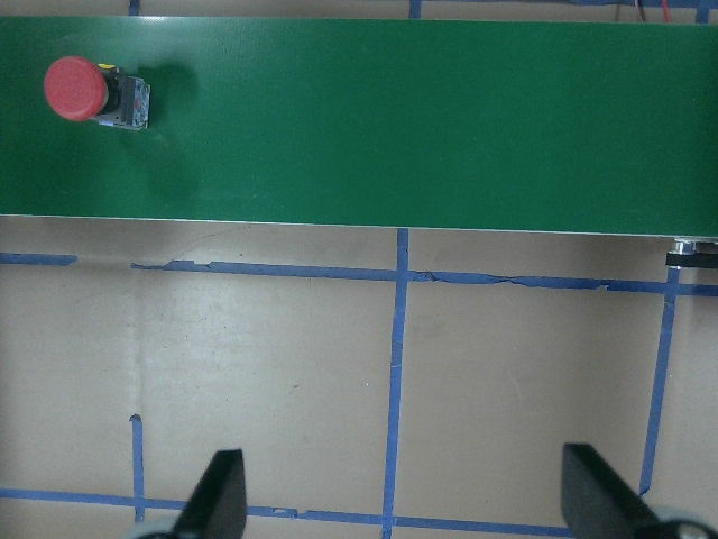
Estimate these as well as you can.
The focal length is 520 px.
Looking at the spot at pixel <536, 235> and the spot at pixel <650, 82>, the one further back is the spot at pixel <536, 235>.
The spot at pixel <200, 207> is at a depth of forty centimetres.
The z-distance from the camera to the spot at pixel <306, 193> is thirty-nine centimetres.
